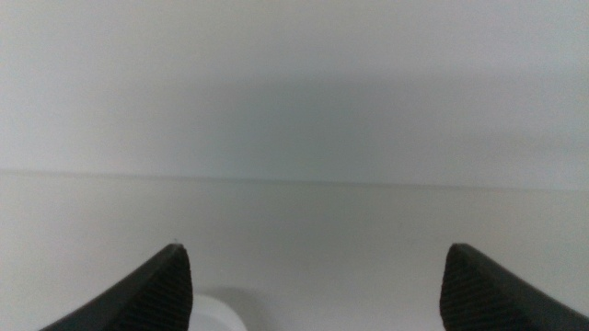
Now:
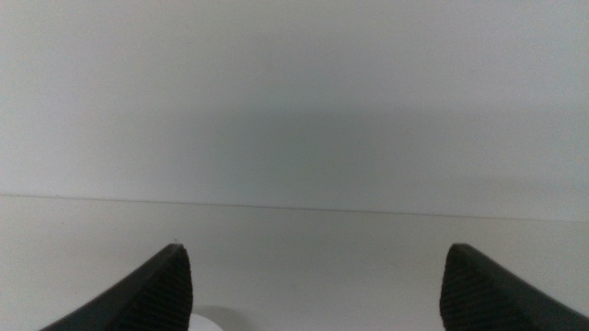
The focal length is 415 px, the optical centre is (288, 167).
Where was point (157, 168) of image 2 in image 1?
[158, 143]
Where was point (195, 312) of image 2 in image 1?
[205, 293]
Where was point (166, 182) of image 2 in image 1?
[167, 157]
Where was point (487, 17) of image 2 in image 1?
out of view
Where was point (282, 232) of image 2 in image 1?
[291, 206]
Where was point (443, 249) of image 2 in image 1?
[461, 220]
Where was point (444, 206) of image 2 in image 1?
[461, 174]
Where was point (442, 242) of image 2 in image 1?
[459, 212]
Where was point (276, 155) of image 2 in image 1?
[282, 127]
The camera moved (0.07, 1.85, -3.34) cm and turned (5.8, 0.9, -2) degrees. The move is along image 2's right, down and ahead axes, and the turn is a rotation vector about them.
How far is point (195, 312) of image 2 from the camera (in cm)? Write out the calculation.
Same point in image 1: (205, 293)
Lens distortion: small
With the camera's turn undone = (205, 293) rotated by (-5.8, -0.9, 2) degrees = (190, 338)
Disparity in y = 338 − 312 = 26 px
Pixels from centre = 338 − 167 = 171 px
Depth = (focal length × move down − pixels from centre × move ahead) / disparity = (415 × 1.85 − 171 × (-3.34)) / 26 = (767.75 − (-571.14)) / 26 = 1338.89 / 26 = 51.5 cm
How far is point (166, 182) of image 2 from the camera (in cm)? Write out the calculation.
Same point in image 1: (167, 157)
Lens distortion: small
With the camera's turn undone = (167, 157) rotated by (-5.8, -0.9, 2) degrees = (159, 195)
Disparity in y = 195 − 182 = 13 px
Pixels from centre = 195 − 167 = 28 px
Depth = (focal length × move down − pixels from centre × move ahead) / disparity = (415 × 1.85 − 28 × (-3.34)) / 13 = (767.75 − (-93.52)) / 13 = 861.27 / 13 = 66.3 cm
